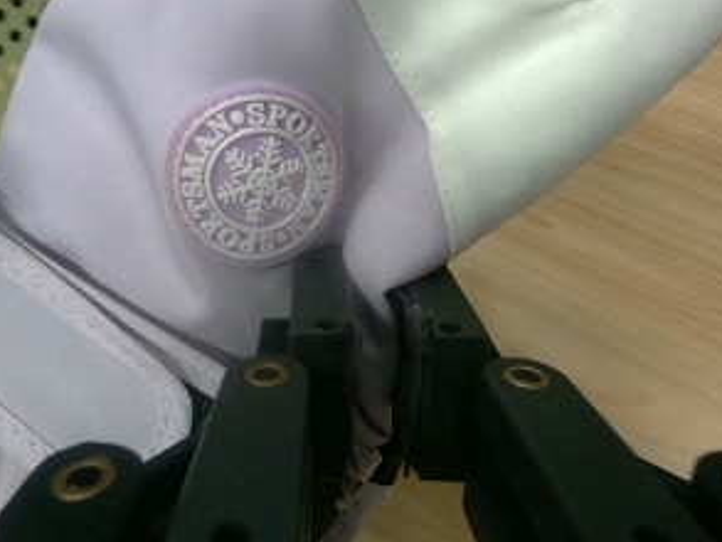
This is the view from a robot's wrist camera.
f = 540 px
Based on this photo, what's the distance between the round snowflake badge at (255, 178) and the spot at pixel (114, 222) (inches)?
~1.0 in.
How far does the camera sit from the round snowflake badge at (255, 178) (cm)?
~8.9 cm.
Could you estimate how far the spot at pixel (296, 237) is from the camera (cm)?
~9.6 cm.
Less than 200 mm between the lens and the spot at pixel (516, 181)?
Yes.
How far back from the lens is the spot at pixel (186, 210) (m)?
~0.089 m.
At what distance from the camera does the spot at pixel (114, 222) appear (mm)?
~90 mm.
